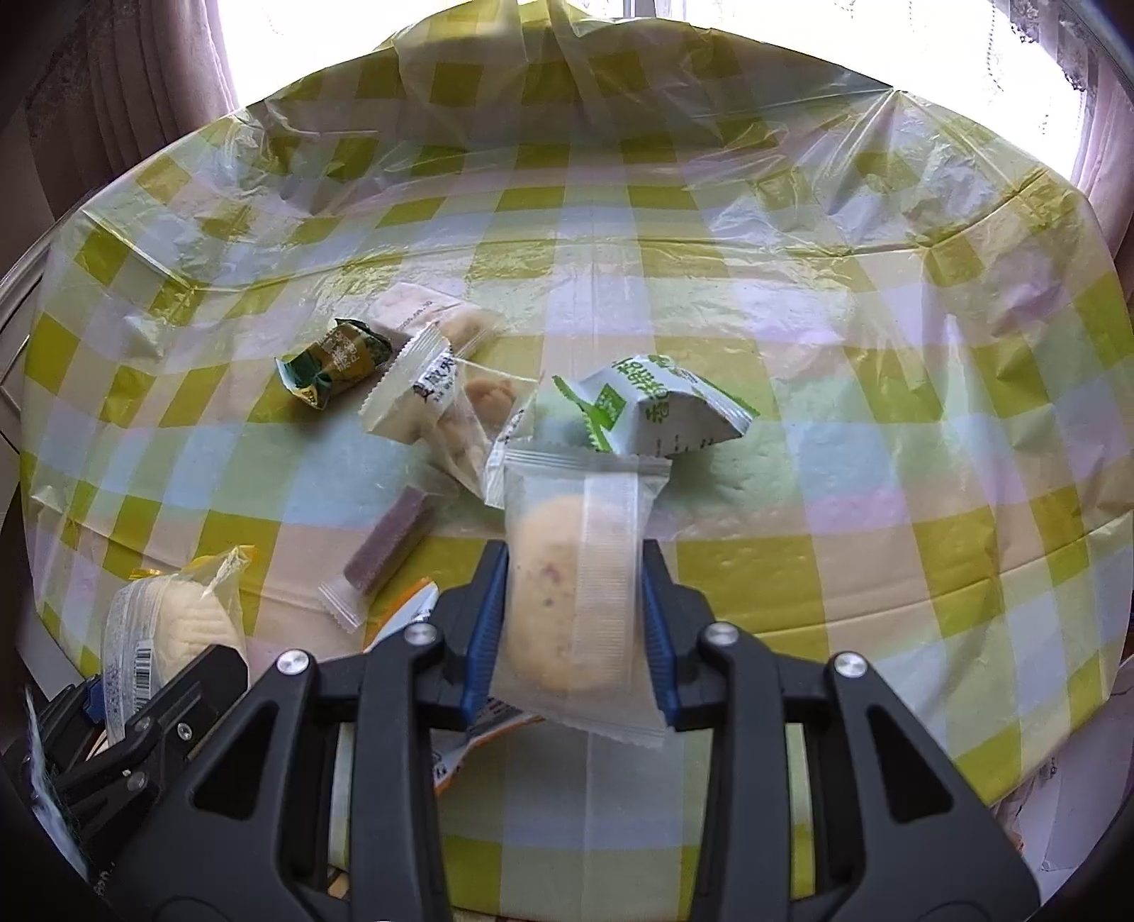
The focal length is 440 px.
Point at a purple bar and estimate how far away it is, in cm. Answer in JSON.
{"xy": [387, 547], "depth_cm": 14.4}
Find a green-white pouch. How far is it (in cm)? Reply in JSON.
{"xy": [651, 405], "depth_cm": 14.8}
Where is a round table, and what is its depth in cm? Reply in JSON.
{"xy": [779, 298], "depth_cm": 23.6}
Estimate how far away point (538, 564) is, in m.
0.105
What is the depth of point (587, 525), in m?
0.108
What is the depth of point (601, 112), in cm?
37.2
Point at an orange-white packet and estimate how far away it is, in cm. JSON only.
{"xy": [453, 750], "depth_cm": 9.7}
